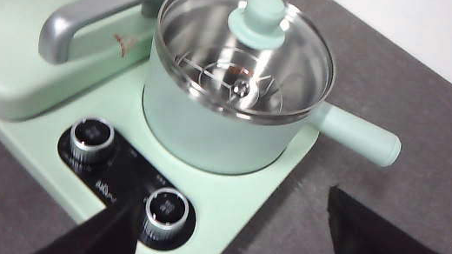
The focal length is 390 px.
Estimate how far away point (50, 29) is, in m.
0.31
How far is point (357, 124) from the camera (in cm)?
34.7
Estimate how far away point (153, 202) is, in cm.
29.6
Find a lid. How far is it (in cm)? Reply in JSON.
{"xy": [265, 38], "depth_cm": 30.9}
